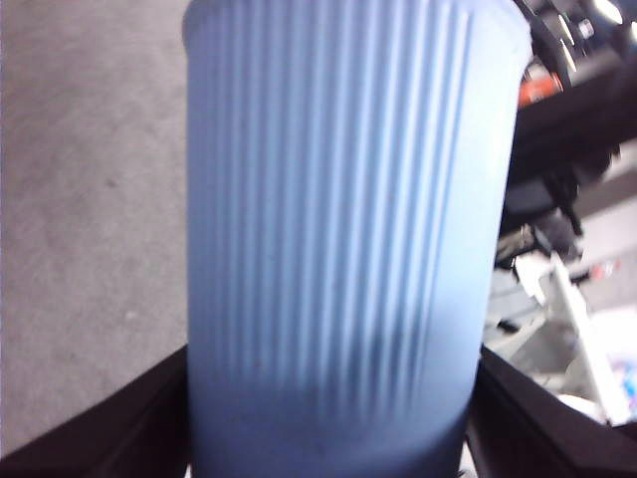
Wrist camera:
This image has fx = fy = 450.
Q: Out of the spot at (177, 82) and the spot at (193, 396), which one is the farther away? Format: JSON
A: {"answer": "spot at (177, 82)"}
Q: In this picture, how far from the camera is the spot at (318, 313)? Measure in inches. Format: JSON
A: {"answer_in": 2.9}
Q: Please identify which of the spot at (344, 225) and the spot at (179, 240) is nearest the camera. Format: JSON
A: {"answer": "spot at (344, 225)"}
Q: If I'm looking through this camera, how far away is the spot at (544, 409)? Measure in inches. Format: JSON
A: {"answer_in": 3.4}
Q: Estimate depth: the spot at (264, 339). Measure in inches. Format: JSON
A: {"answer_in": 3.0}
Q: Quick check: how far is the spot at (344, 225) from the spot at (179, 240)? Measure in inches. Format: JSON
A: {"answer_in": 11.9}
